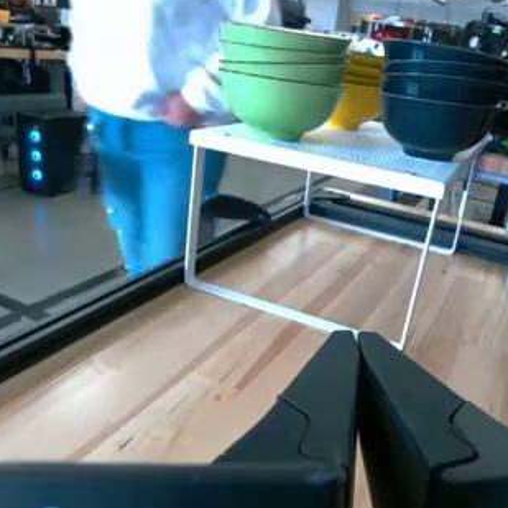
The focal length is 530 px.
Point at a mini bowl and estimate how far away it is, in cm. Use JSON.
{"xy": [454, 89], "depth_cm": 45.8}
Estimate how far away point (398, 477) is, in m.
0.074
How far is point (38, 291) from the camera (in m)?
2.222
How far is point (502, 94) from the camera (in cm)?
48.2
